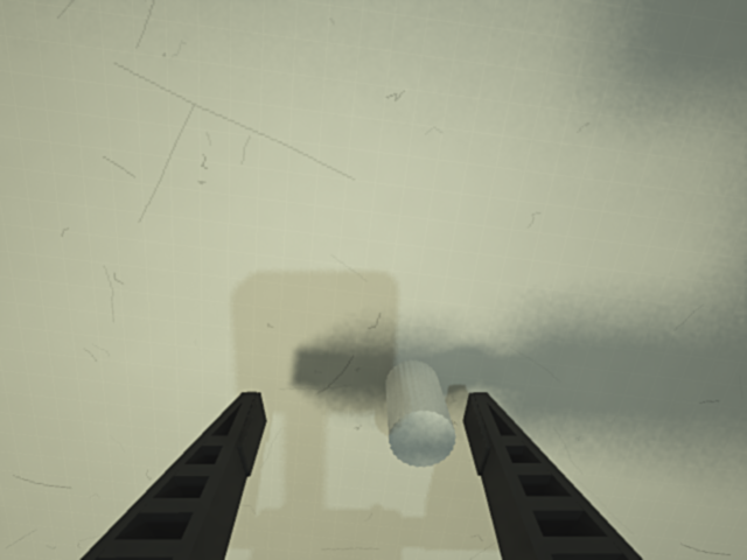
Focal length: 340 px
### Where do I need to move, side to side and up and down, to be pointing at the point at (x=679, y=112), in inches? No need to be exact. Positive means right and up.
(4, 3)

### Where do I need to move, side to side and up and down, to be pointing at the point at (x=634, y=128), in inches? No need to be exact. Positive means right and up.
(3, 3)

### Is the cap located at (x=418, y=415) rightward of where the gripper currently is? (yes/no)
Yes.

